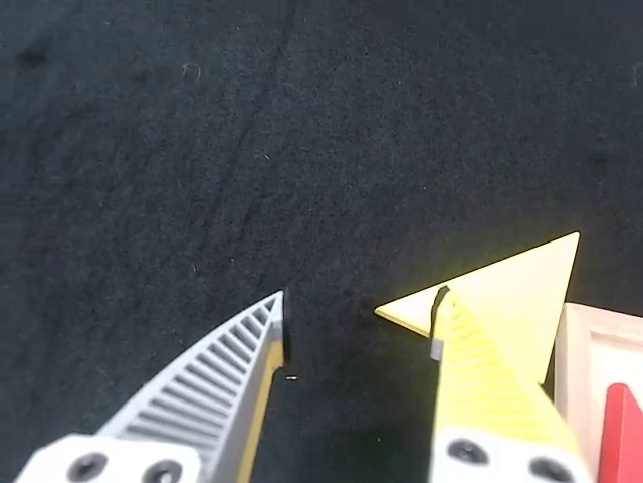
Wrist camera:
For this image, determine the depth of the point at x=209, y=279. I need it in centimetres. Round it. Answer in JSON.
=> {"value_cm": 17}
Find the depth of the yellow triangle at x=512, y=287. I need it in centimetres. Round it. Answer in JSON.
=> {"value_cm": 18}
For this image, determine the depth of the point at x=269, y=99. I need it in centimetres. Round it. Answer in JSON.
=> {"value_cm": 20}
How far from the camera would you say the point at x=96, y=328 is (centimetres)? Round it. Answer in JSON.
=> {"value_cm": 16}
